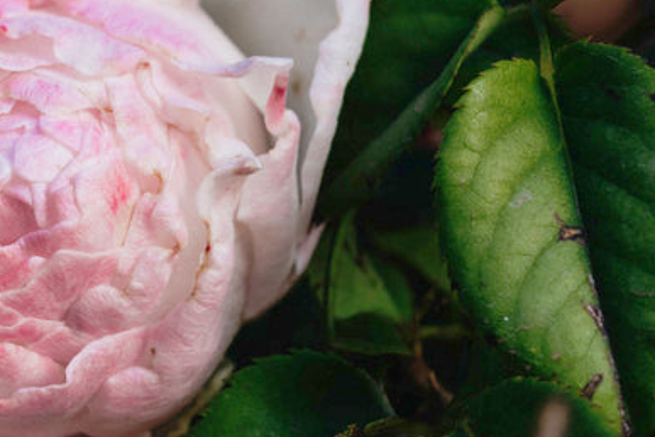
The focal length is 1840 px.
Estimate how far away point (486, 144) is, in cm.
20.2
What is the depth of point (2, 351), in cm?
19.7
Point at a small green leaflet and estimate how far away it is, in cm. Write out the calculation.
Position in the image: (583, 226)
Opposite edges: (532, 63), (643, 436)
Apparent span = √((643 − 532)² + (436 − 63)²) = 389 px
Physical span ≈ 4.2 cm
Depth = focal length × physical span / apparent span = 1840 × 4.2 / 389 = 19.9 cm
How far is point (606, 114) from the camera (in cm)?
20.6
